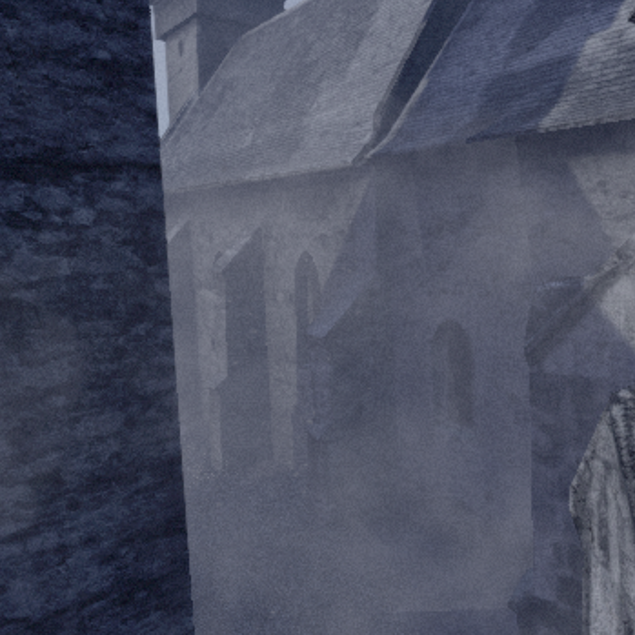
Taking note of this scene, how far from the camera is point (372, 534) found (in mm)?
11549

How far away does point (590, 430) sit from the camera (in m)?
4.93

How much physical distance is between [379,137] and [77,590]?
8.85m

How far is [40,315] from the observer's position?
4322 millimetres

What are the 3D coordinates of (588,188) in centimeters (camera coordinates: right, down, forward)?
(384, -183, 781)

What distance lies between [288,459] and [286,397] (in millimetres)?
1603

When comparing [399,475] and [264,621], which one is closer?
[264,621]

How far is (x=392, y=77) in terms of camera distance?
11602 millimetres

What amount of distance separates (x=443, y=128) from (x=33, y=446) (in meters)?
7.98

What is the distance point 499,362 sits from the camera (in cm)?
954

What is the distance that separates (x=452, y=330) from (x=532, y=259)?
7.61 feet

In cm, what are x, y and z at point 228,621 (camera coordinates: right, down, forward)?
(-122, 431, 873)

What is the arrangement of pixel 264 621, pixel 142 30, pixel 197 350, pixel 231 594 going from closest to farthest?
pixel 142 30
pixel 264 621
pixel 231 594
pixel 197 350

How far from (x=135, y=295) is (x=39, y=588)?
223cm

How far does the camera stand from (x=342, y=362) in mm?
11102

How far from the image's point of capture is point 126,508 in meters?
4.86

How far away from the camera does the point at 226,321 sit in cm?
1439

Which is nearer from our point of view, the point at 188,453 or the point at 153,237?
the point at 153,237

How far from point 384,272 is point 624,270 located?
6.98m

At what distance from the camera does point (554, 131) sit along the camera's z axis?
8108 millimetres

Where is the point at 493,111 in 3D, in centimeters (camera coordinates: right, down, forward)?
(287, -333, 900)

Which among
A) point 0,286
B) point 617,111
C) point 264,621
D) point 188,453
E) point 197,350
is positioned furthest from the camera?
point 197,350

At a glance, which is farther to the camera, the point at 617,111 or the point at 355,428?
the point at 355,428
